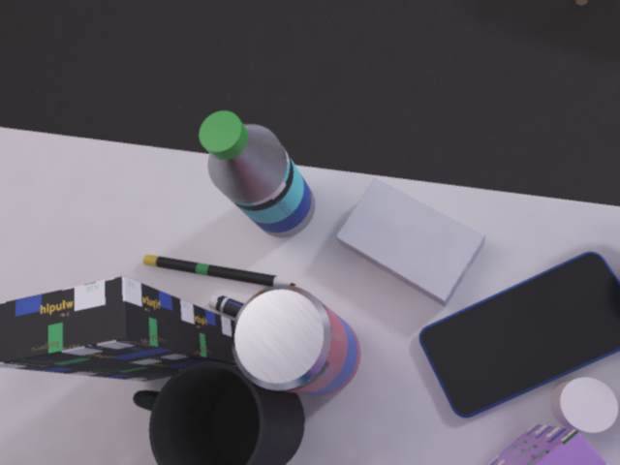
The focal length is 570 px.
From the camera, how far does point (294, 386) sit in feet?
1.136

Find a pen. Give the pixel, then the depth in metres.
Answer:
(214,270), 0.502 metres

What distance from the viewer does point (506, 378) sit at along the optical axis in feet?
1.381

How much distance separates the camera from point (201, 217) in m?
0.533

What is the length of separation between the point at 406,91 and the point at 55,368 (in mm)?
1239

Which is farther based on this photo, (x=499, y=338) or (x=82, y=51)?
(x=82, y=51)

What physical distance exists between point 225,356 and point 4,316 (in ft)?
0.556

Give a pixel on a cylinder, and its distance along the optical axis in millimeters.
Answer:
[584,405], 371 millimeters

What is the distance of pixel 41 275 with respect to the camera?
21.96 inches

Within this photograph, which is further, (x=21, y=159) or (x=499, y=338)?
(x=21, y=159)

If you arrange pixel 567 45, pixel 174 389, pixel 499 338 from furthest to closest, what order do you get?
pixel 567 45 → pixel 499 338 → pixel 174 389

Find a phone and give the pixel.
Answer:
(526, 334)

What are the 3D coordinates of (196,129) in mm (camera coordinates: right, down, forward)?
(-316, -286, 1574)

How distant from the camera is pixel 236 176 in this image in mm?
397

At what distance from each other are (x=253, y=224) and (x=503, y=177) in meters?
0.957

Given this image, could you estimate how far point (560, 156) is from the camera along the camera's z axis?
1306mm

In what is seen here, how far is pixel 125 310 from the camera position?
0.323 m

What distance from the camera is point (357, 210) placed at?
469 mm

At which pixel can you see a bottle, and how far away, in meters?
(257, 174), 0.400 meters

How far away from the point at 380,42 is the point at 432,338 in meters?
1.226

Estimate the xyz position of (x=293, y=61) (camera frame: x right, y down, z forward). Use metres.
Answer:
(-0.047, -0.470, 1.562)
